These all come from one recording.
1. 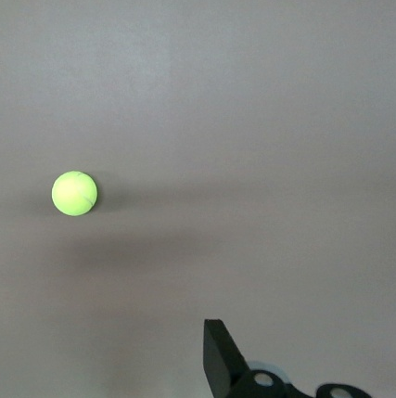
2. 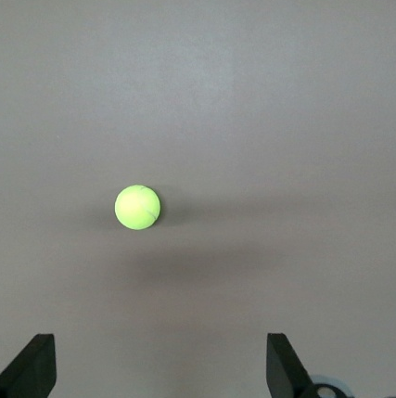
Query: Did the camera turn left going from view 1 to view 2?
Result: yes
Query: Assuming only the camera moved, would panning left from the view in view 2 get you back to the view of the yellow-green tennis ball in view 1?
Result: no
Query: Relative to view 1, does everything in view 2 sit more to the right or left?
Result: right
